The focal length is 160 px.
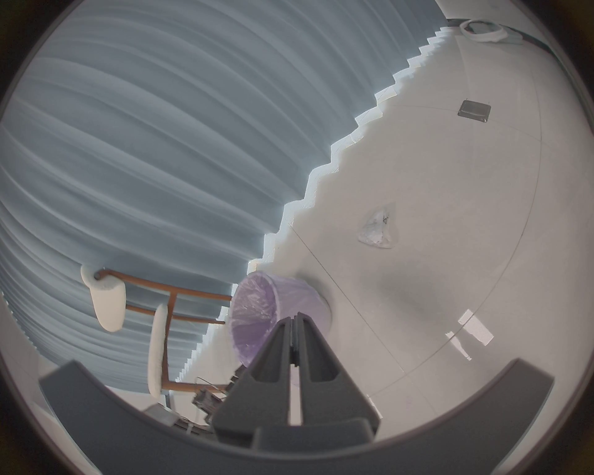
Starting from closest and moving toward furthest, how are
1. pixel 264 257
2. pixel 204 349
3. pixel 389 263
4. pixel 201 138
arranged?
pixel 389 263, pixel 201 138, pixel 264 257, pixel 204 349

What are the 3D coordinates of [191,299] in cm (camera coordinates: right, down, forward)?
(-58.6, 34.8, 76.3)

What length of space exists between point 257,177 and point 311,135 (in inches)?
11.34

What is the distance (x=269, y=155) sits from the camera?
0.589 metres

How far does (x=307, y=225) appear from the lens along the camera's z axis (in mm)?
690

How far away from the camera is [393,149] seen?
0.486 meters

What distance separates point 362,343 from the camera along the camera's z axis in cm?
36.5

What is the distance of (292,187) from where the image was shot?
70.1cm

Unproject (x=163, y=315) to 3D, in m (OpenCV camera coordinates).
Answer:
(-0.484, 0.284, 0.442)

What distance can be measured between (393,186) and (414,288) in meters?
0.313

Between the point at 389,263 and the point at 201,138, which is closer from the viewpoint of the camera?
the point at 389,263

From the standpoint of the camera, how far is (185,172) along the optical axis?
0.480 meters

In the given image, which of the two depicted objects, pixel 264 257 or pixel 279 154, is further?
pixel 264 257

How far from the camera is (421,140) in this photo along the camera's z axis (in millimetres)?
409

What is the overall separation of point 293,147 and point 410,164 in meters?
0.471

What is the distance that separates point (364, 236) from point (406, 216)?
13.6 centimetres

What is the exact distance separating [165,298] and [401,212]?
3.890 feet

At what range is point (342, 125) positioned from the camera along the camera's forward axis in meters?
0.634

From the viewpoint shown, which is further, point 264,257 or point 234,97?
point 264,257

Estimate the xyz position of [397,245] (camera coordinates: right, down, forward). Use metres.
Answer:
(0.278, 0.021, 0.395)

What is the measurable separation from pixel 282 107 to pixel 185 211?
0.558 metres

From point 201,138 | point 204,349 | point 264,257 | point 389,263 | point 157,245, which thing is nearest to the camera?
point 389,263

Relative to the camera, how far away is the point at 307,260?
62.3 cm
